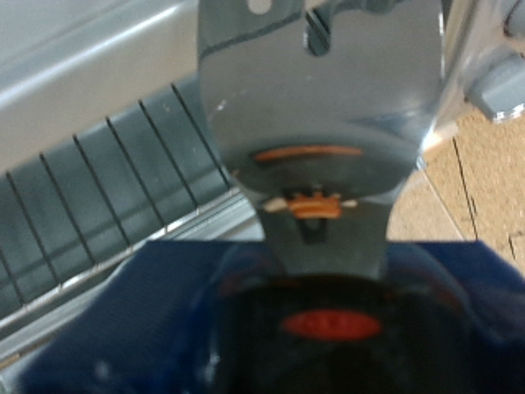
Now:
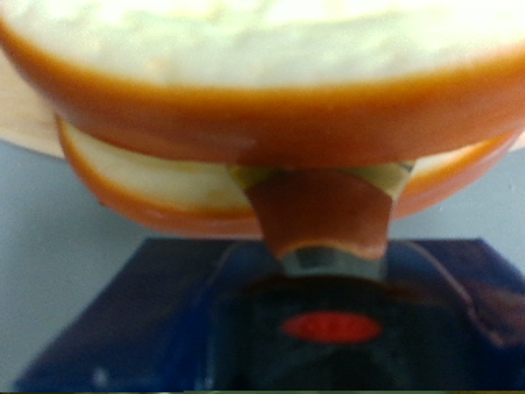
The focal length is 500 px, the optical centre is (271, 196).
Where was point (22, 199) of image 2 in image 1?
out of view
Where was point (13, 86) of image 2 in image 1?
out of view
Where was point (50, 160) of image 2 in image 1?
out of view
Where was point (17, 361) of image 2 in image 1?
out of view
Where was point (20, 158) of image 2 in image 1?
out of view
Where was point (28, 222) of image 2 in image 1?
out of view
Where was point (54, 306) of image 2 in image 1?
out of view
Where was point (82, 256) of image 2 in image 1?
out of view
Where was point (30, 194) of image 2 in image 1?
out of view
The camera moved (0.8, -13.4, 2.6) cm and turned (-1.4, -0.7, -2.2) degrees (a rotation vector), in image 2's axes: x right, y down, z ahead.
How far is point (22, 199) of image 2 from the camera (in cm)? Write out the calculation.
Match in image 1: out of view, so can't triangulate
Estimated depth ≈ 12.6 cm
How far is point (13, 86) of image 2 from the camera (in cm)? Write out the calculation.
Match in image 1: out of view, so can't triangulate
Estimated depth ≈ 11.5 cm
